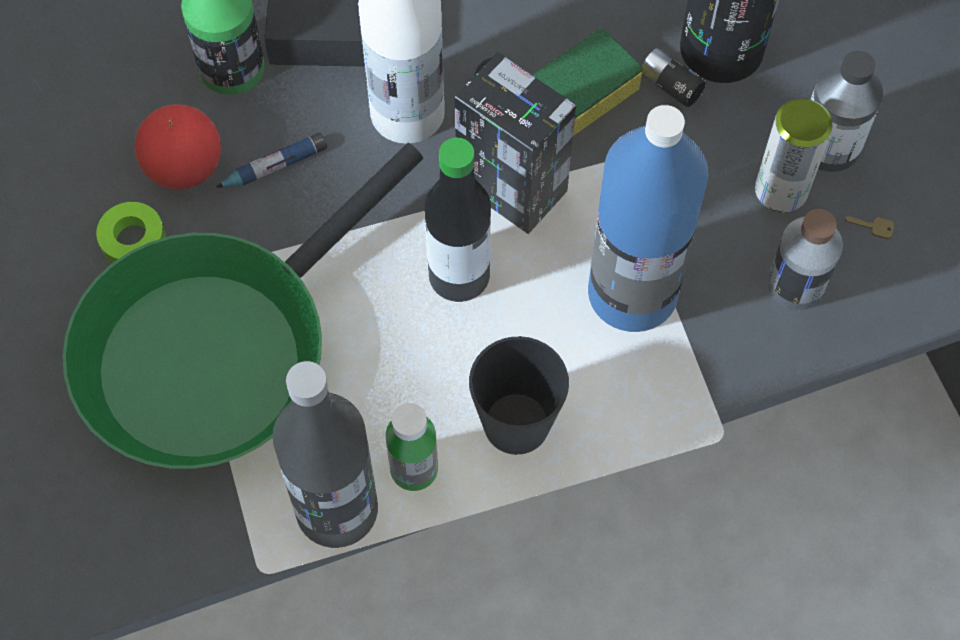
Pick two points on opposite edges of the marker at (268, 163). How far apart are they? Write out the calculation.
Actual span ≈ 11.8 cm
Edge pixels: (216, 187), (324, 139)
Apparent span = √((324 − 216)² + (187 − 139)²) = 118 px
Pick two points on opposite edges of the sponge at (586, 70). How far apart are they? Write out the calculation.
Actual span ≈ 7.2 cm
Edge pixels: (571, 49), (611, 107)
Apparent span = √((611 − 571)² + (107 − 49)²) = 70 px
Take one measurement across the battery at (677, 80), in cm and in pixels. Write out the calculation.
Actual span ≈ 6.7 cm
Edge pixels: (646, 58), (699, 96)
Apparent span = √((699 − 646)² + (96 − 58)²) = 65 px
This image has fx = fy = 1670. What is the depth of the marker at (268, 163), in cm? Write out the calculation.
Distance from the camera = focal length × actual span / apparent span = 1670 × 11.8 / 118 = 167.0 cm
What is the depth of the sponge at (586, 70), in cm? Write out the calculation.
Distance from the camera = focal length × actual span / apparent span = 1670 × 7.2 / 70 = 171.8 cm
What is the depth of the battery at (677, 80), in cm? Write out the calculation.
Distance from the camera = focal length × actual span / apparent span = 1670 × 6.7 / 65 = 172.1 cm
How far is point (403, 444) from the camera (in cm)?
144.4
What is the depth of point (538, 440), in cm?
151.7
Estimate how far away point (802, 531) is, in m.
2.172
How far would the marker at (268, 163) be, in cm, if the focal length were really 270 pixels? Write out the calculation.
Distance from the camera = focal length × actual span / apparent span = 270 × 11.8 / 118 = 27.0 cm
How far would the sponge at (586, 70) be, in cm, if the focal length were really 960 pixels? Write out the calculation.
Distance from the camera = focal length × actual span / apparent span = 960 × 7.2 / 70 = 98.7 cm
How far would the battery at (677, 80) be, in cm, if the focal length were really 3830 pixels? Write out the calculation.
Distance from the camera = focal length × actual span / apparent span = 3830 × 6.7 / 65 = 394.8 cm
